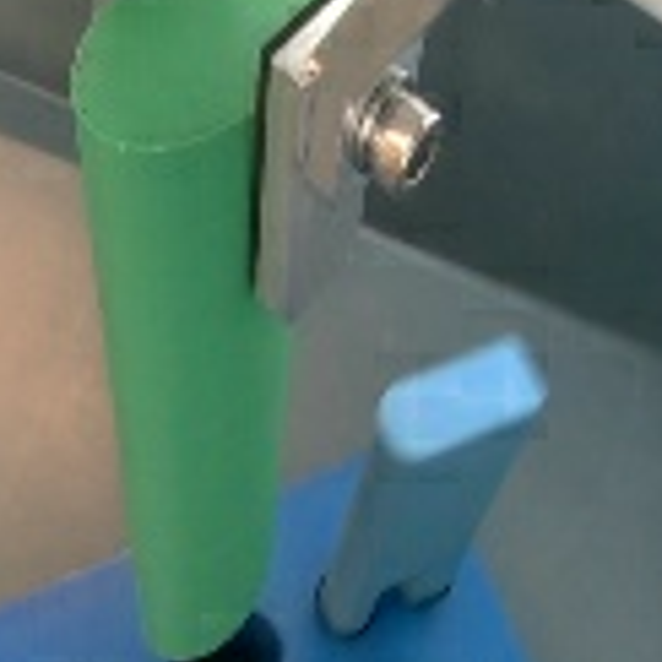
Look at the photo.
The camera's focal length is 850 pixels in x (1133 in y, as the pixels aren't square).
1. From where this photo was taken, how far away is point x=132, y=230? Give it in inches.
4.8 in
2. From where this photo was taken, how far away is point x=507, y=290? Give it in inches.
19.5 in
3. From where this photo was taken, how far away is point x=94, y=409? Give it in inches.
16.1 in
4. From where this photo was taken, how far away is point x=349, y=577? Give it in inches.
12.0 in
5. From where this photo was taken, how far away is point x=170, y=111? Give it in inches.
4.5 in
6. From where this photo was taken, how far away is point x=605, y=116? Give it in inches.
17.4 in
